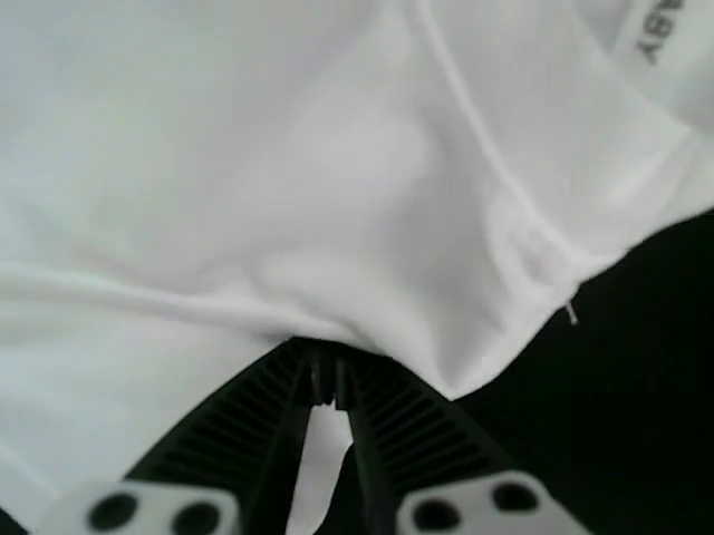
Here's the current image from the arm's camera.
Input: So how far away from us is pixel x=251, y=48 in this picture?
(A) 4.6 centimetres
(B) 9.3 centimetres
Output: (B) 9.3 centimetres
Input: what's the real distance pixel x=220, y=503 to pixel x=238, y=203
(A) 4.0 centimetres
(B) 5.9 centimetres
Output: (B) 5.9 centimetres
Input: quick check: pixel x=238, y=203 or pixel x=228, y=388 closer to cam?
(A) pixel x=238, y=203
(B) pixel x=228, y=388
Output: (A) pixel x=238, y=203
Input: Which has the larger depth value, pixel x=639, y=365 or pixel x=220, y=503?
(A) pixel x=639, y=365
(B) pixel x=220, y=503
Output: (A) pixel x=639, y=365
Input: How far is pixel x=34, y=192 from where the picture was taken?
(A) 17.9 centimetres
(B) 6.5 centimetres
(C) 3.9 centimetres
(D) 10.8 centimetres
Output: (D) 10.8 centimetres
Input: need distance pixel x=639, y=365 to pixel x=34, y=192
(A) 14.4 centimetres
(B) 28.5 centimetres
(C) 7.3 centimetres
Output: (A) 14.4 centimetres
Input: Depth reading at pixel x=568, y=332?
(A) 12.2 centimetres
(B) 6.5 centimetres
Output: (A) 12.2 centimetres
